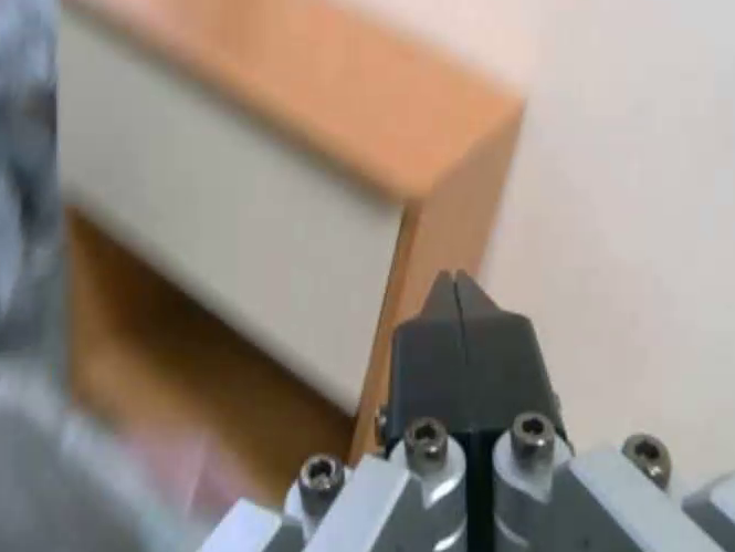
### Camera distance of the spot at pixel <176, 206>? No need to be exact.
0.52 m

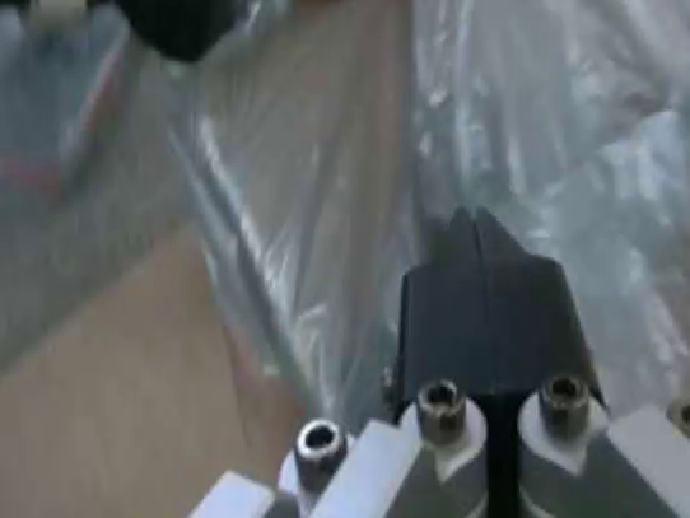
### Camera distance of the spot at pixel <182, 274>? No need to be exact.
0.62 m

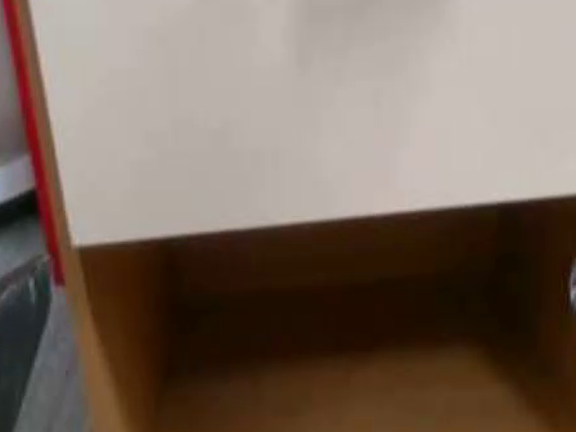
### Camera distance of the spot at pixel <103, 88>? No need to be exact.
0.32 m

